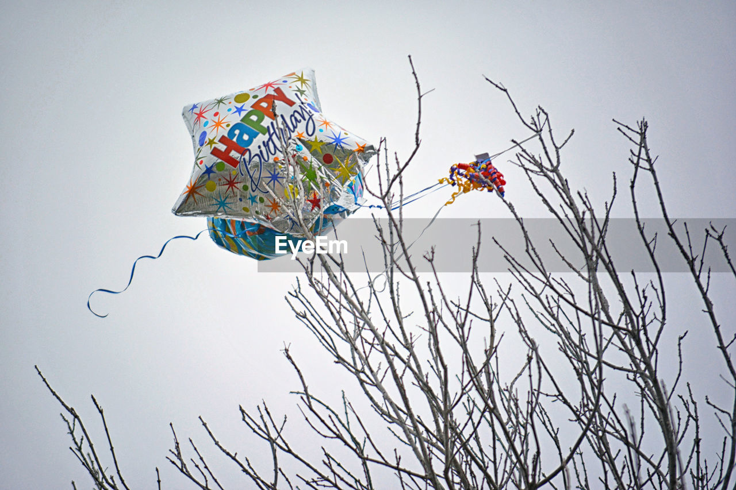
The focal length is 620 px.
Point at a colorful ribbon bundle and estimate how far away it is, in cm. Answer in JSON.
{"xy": [475, 177], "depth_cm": 134.3}
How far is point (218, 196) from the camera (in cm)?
141.8
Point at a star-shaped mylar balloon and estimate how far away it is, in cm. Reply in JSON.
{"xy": [272, 157], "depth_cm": 139.5}
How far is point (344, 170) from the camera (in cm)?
138.2
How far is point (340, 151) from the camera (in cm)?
141.7
